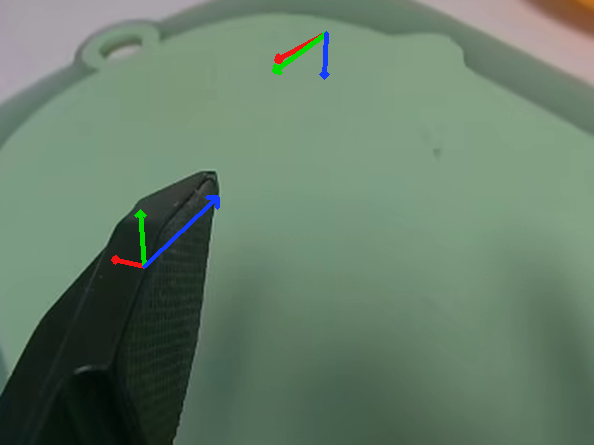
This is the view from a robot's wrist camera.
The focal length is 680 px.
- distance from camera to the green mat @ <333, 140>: 9.5 inches
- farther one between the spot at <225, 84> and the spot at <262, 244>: The spot at <225, 84>
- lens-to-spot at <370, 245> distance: 8.2 inches
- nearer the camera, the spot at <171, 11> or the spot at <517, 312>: The spot at <517, 312>
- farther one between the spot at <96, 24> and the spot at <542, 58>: The spot at <96, 24>
